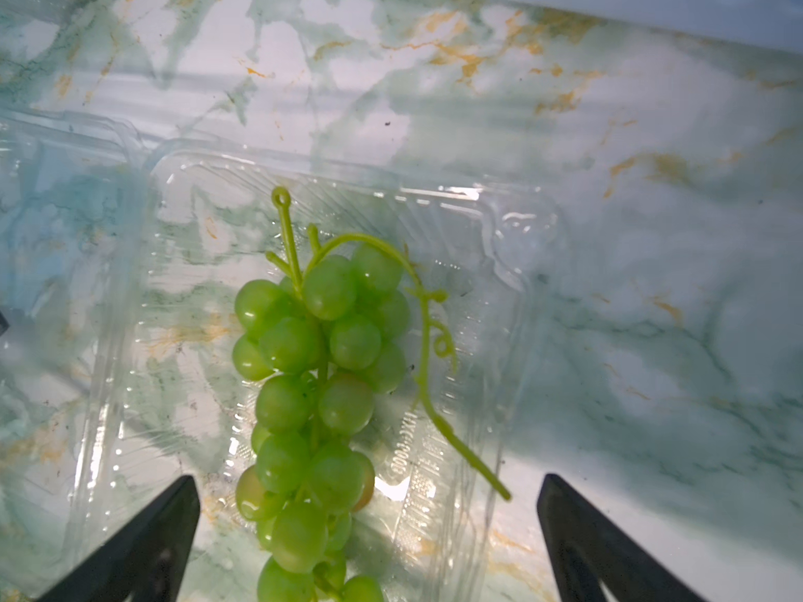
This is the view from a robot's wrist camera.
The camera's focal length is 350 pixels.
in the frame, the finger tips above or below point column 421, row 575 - above
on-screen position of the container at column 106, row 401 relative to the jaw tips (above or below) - above
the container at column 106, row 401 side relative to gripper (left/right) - left
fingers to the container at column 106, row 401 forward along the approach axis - 9 cm
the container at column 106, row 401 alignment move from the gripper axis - 15 cm left and 5 cm down
